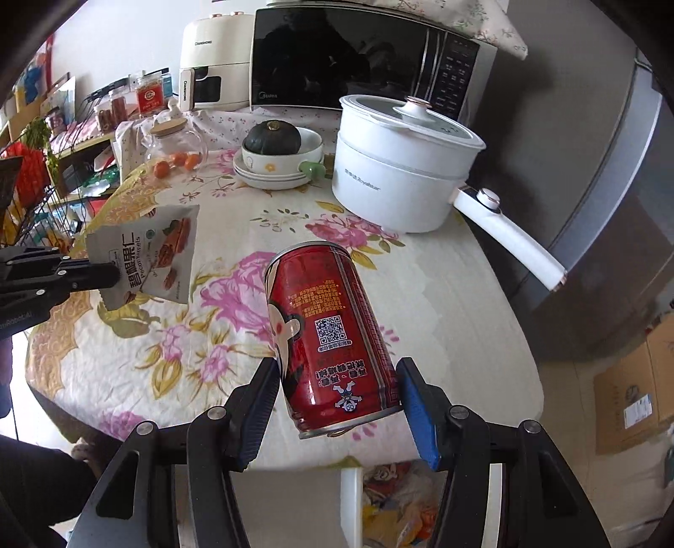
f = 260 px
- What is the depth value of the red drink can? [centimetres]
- Approx. 9.9 centimeters
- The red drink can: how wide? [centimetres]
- Approx. 4.5 centimeters
